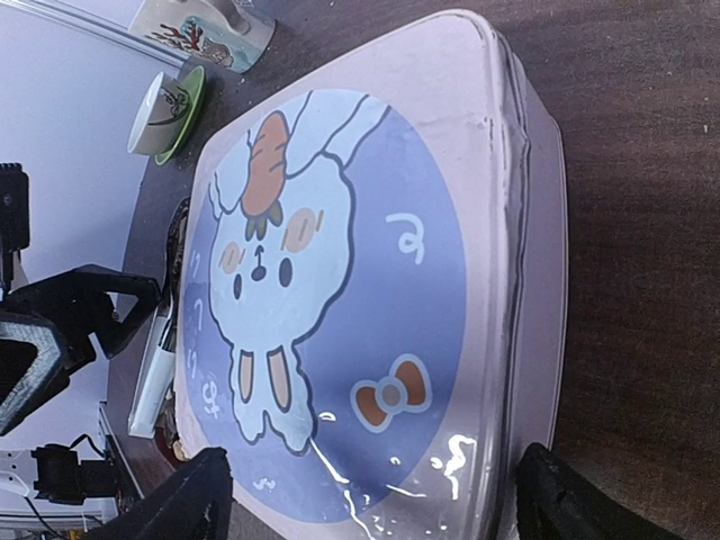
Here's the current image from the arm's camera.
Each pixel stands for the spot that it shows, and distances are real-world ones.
(1) How much is the distance from point (325, 399) to point (233, 363)? Round it.
Solution: 5 cm
(2) Is point (340, 311) nearer than 8 cm to the camera or not?
Solution: No
(3) Can you tell if point (185, 291) is closer to the camera than point (325, 399)?
Solution: No
(4) Estimate the distance from the camera to point (233, 363). Round it.
Solution: 14 cm
(5) How far does the camera sit from point (289, 33)? Round it.
Solution: 32 cm
(6) Along the viewing direction, how far away is point (222, 90)? Round it.
Solution: 41 cm
